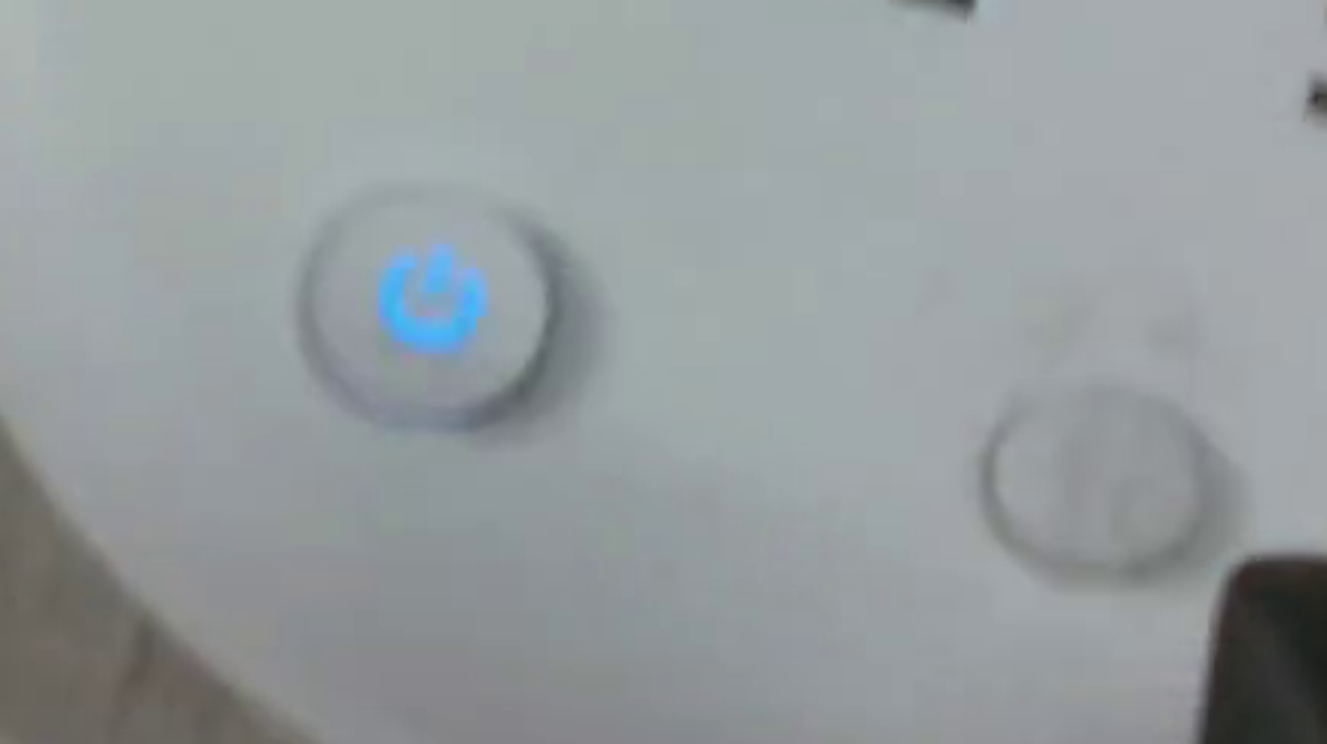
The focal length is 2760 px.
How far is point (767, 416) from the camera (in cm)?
17.3
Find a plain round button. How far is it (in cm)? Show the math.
Pixel: (1099, 480)
Edges: (991, 444), (1215, 524)
Size in pixels = sqrt((1215 - 991)**2 + (524 - 444)**2) = 238 px
True size ~ 1.4 cm
Distance from the camera = focal length * true size / size in pixels = 2760 * 1.4 / 238 = 16.2 cm
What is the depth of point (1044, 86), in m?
0.175
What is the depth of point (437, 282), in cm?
17.3
